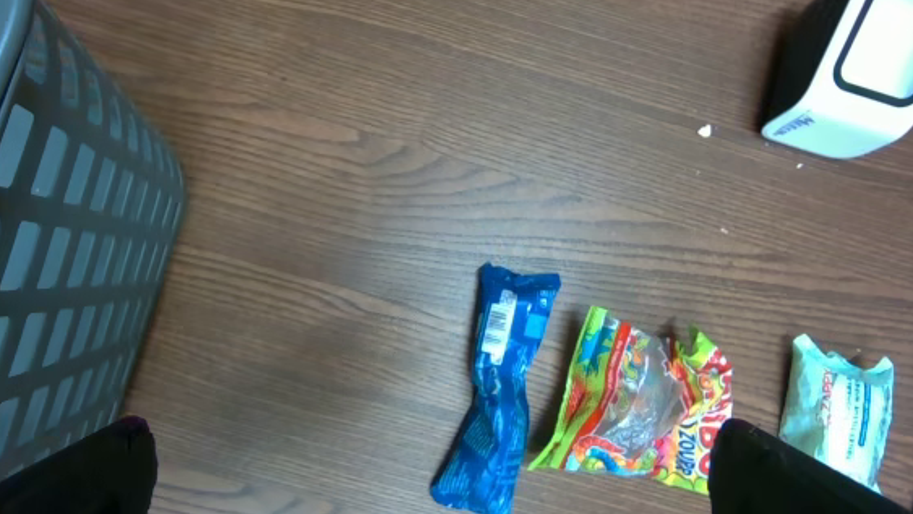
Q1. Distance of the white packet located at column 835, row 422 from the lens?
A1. 0.394 m

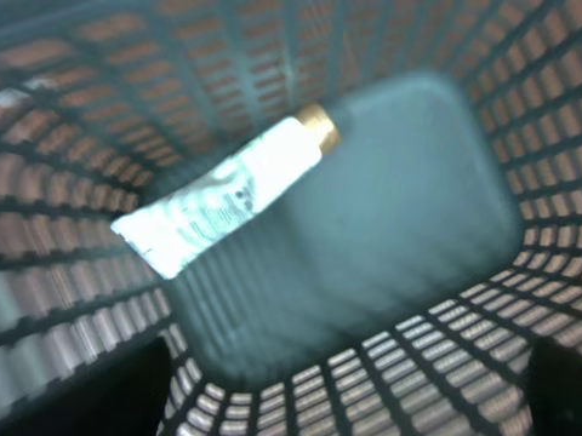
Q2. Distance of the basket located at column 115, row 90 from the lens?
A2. 0.233 m

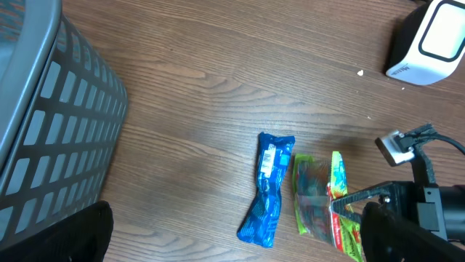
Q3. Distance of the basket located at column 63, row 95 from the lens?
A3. 0.202 m

